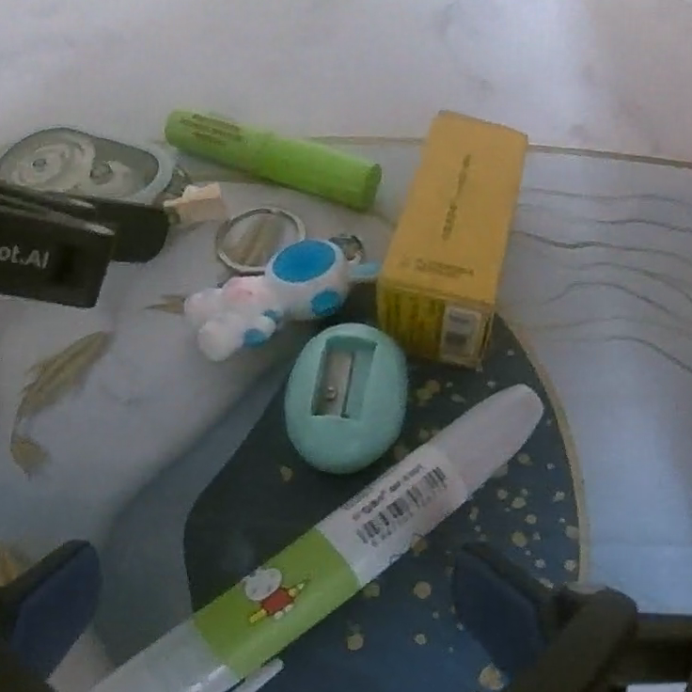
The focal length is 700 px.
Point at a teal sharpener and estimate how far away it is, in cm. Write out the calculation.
Position in the image: (348, 398)
Opposite edges: (345, 323), (345, 475)
Span in pixels = 475 − 323 = 152 px
Real span ≈ 3.9 cm
Depth = focal length × real span ÷ span in pixels = 700 × 3.9 ÷ 152 = 18.0 cm
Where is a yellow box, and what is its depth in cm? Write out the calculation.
Position in the image: (451, 238)
Opposite edges: (396, 225), (505, 254)
Span in pixels = √((505 − 396)² + (254 − 225)²) = 113 px
Real span ≈ 3.0 cm
Depth = focal length × real span ÷ span in pixels = 700 × 3.0 ÷ 113 = 18.6 cm
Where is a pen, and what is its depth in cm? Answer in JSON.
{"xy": [329, 562], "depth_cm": 15.4}
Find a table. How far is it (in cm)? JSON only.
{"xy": [202, 12], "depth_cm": 30.7}
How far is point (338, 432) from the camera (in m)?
0.170
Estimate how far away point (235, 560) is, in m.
0.175
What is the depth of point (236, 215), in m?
0.234
